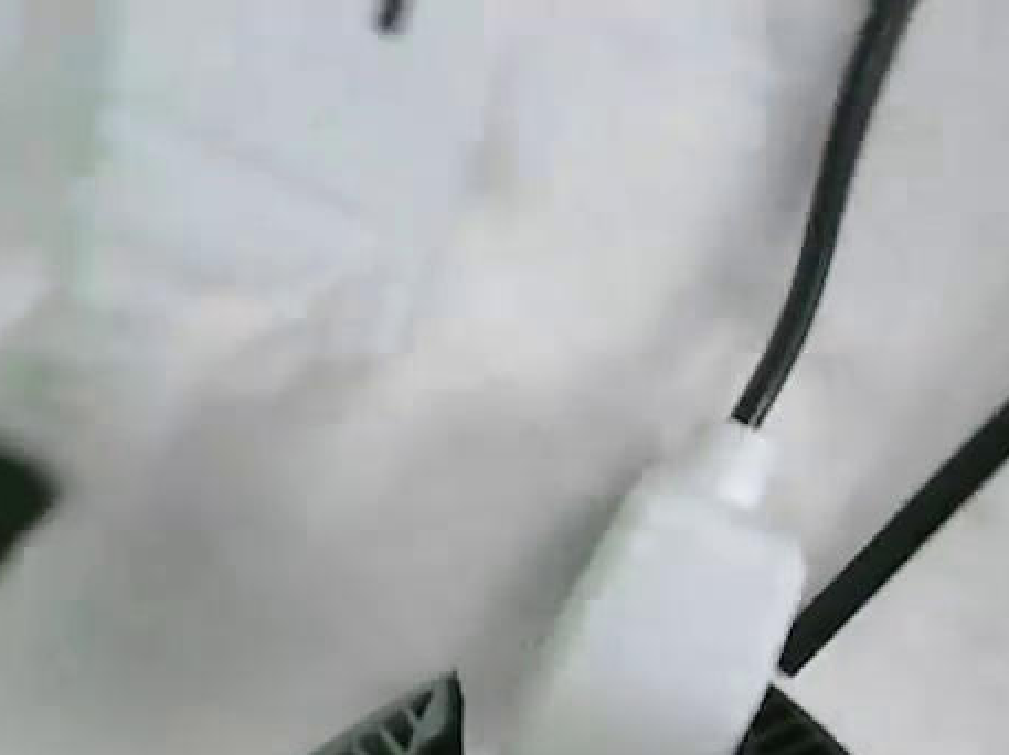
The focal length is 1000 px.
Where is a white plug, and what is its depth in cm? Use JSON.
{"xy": [643, 694], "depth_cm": 10.8}
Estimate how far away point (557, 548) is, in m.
0.143
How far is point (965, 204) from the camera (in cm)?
11.7
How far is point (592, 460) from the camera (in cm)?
13.6
